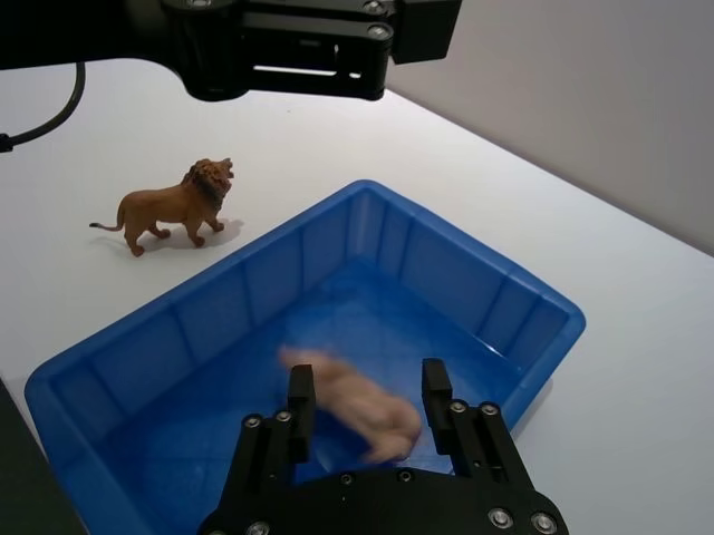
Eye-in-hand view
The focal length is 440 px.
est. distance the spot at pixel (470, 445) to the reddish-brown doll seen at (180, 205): 28.2 cm
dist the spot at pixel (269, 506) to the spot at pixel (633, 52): 46.7 cm
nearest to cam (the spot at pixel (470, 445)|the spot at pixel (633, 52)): the spot at pixel (470, 445)
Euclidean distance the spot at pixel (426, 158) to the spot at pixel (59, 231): 36.1 cm
